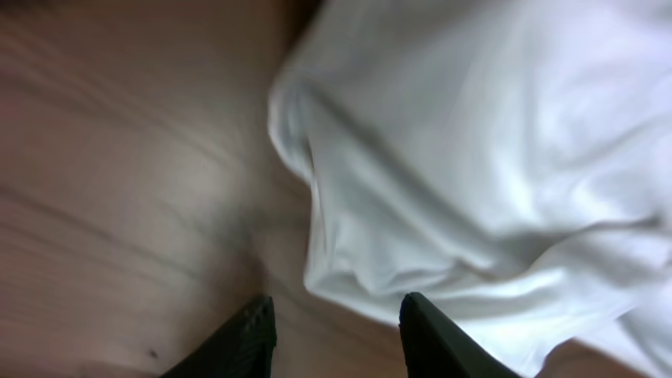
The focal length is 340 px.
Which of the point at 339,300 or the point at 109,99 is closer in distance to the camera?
the point at 109,99

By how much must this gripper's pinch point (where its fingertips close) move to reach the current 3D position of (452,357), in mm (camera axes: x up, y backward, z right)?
(4, 36, 21)

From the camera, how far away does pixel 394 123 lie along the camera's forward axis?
188 millimetres

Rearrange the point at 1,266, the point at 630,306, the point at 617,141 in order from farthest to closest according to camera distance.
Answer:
the point at 630,306
the point at 617,141
the point at 1,266

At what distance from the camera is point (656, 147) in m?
0.220

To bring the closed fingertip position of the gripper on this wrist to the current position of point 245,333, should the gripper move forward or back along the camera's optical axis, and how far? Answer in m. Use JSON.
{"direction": "back", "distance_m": 0.026}

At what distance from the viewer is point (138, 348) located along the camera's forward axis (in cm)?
22.4

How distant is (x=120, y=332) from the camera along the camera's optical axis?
0.713 feet

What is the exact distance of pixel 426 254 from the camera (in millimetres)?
228

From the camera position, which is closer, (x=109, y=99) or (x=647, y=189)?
(x=109, y=99)

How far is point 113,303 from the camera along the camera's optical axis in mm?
208

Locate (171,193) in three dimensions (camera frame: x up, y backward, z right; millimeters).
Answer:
(-2, -186, -91)

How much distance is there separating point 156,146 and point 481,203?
0.192 m

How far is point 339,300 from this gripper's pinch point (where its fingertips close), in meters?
0.144

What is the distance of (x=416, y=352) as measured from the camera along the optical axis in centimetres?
8.0

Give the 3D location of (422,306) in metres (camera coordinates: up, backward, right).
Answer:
(-0.028, -0.082, 0.020)

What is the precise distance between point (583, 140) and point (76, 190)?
29.3 cm

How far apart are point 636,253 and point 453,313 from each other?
0.148m

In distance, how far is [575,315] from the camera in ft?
0.905

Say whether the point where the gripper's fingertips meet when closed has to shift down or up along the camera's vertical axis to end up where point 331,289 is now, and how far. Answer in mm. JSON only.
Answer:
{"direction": "down", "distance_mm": 33}

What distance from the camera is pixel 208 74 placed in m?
0.164

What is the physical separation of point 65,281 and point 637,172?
36.7 cm

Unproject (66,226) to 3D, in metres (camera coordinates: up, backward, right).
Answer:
(-0.020, -0.184, -0.148)

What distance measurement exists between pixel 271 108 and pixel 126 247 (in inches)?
4.58

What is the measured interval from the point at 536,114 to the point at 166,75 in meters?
0.202

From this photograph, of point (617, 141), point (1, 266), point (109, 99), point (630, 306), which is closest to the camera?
point (109, 99)
